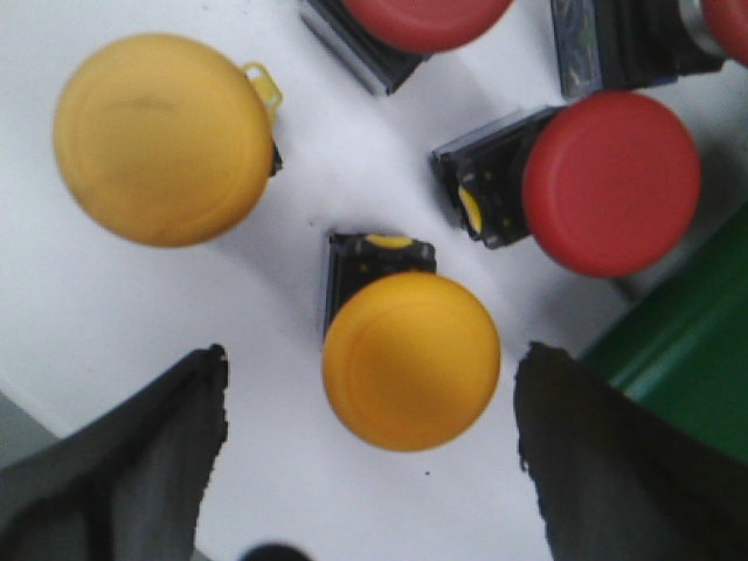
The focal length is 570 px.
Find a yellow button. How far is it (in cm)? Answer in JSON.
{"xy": [409, 361], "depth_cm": 11.7}
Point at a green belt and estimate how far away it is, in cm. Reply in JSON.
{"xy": [690, 339], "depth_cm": 13.6}
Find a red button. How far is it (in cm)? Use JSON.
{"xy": [610, 180], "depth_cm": 11.8}
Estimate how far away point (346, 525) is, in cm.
20.6
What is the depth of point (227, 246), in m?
0.183
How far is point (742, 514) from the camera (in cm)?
6.2
